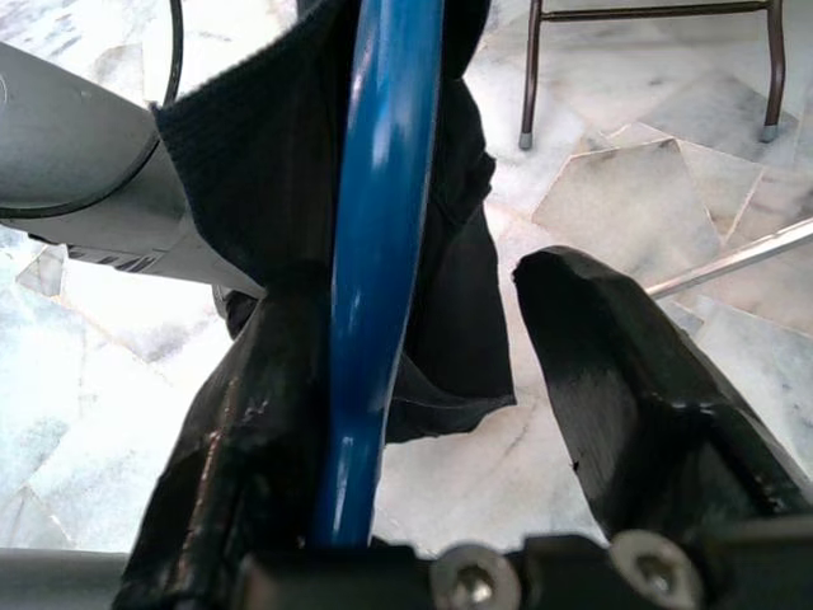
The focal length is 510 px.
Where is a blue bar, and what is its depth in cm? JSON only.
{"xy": [396, 60], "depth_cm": 6.5}
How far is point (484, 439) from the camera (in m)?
0.774
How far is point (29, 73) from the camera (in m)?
0.216
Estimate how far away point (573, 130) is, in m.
1.009
